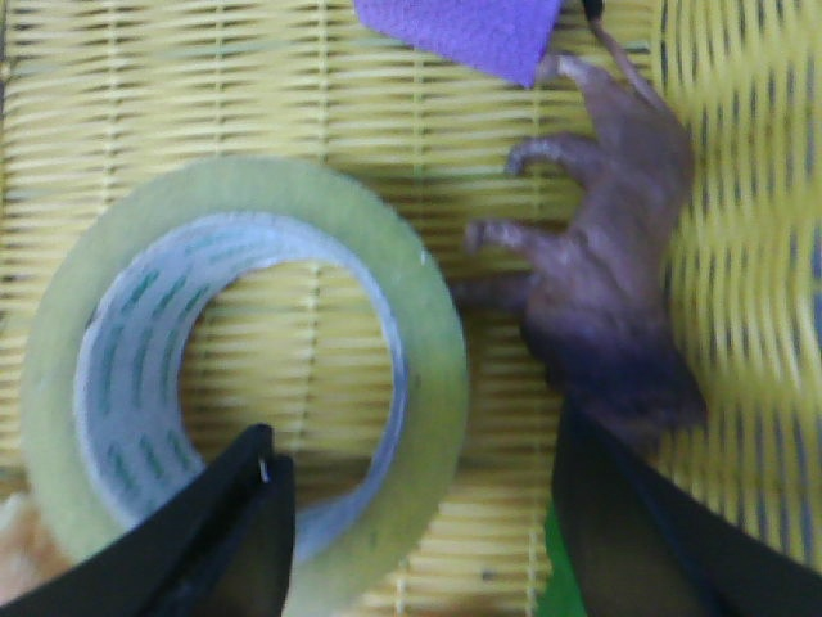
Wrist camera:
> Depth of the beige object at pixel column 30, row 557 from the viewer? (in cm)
about 17.5cm
